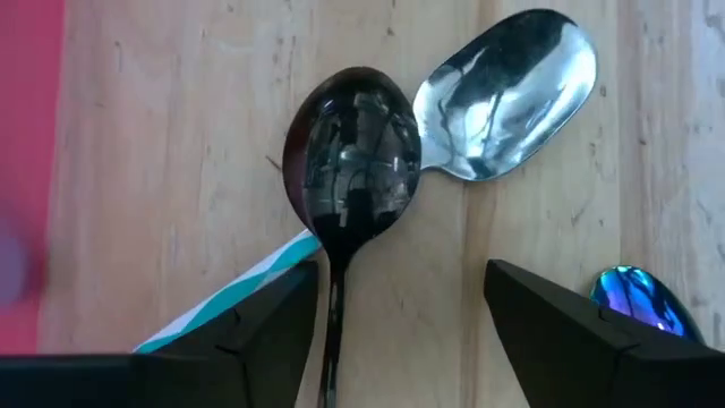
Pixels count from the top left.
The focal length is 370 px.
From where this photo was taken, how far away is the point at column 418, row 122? ~9cm.
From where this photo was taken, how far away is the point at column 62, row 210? ~10cm.
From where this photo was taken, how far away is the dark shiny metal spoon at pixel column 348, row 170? ~8cm.
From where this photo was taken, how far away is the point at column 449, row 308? ~10cm.
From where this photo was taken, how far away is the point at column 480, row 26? ~10cm.
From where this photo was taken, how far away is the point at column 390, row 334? ~10cm.
